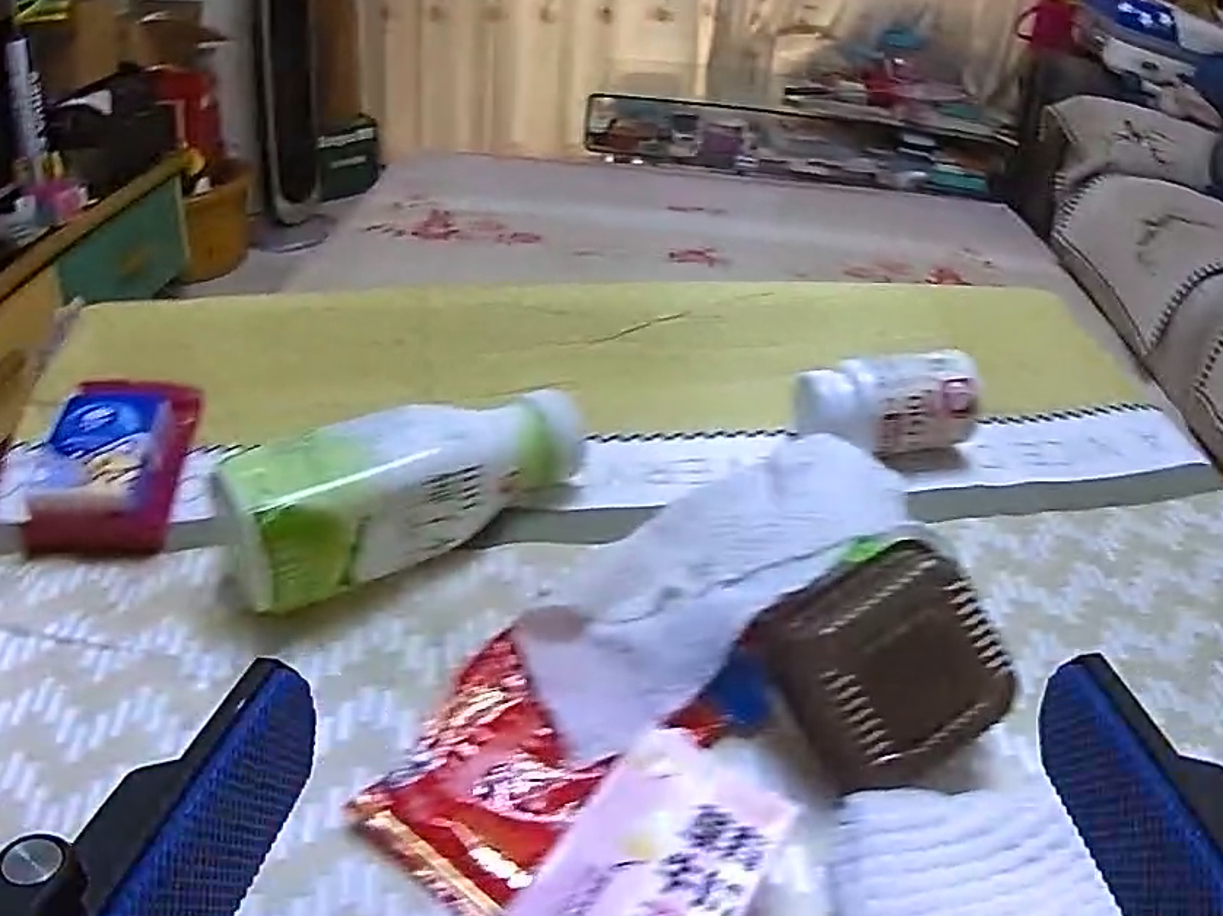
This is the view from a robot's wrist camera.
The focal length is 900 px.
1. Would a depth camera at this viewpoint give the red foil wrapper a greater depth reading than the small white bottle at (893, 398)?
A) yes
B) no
B
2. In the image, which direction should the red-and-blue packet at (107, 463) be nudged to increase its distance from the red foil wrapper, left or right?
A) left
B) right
A
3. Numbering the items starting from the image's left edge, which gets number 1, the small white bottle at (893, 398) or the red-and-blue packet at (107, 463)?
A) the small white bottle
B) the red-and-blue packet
B
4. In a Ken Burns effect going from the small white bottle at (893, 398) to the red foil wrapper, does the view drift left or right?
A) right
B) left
B
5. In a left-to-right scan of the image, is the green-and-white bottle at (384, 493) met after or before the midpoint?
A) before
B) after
A
